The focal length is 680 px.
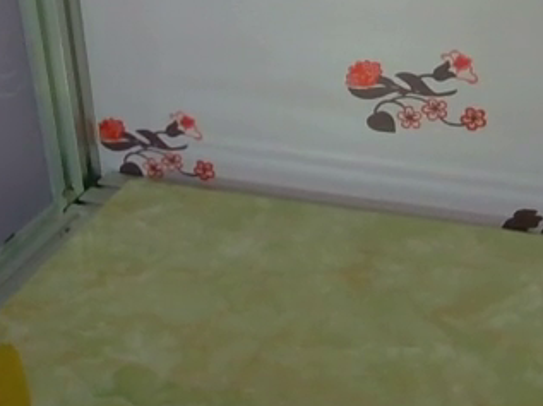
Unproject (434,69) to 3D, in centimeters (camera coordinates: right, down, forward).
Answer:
(12.7, -10.4, 50.9)

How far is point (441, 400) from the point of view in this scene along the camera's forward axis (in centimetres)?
38.1

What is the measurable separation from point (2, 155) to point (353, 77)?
0.958 feet

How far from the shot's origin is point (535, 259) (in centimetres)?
48.9

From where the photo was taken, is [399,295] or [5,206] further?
[5,206]

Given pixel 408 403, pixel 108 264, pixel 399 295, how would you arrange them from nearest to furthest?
pixel 408 403, pixel 399 295, pixel 108 264

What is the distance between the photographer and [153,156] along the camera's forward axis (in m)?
0.634

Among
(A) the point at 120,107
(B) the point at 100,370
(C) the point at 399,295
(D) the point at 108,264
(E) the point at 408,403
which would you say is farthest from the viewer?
(A) the point at 120,107

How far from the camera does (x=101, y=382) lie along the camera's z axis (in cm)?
40.4

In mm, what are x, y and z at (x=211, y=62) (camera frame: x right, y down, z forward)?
(-50, -118, 567)

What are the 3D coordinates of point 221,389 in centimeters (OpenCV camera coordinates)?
(-2.6, 10.4, 39.6)

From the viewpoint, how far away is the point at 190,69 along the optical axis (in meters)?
0.576

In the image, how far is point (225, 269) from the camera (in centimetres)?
48.9

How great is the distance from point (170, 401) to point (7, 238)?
277 mm

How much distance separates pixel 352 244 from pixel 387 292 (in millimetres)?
62

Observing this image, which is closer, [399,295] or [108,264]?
[399,295]

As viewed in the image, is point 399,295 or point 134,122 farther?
point 134,122

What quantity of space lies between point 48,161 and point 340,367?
0.354 m

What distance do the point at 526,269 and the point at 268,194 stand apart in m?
0.227

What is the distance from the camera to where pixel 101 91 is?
2.017 ft

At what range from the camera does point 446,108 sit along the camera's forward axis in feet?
1.714

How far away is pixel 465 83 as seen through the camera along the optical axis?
1.663 feet

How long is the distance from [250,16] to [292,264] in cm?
20.1
